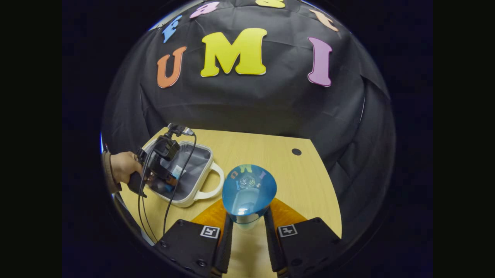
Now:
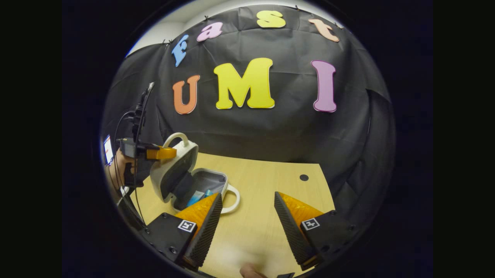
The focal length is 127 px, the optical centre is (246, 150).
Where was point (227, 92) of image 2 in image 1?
[214, 59]
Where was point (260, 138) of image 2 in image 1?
[248, 108]
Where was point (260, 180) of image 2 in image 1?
[248, 153]
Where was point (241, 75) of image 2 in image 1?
[231, 42]
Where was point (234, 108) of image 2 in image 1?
[221, 75]
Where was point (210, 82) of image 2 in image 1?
[196, 51]
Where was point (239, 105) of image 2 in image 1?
[227, 71]
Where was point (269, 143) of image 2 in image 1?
[257, 113]
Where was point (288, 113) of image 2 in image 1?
[280, 82]
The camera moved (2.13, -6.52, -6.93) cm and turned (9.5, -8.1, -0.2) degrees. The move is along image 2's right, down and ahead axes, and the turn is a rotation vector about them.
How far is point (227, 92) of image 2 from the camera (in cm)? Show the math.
Same point in image 1: (214, 59)
Lens distortion: too large to triangulate
Estimated depth: about 64.6 cm
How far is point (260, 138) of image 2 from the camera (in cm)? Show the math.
Same point in image 1: (248, 108)
Lens distortion: too large to triangulate
Estimated depth: about 73.6 cm
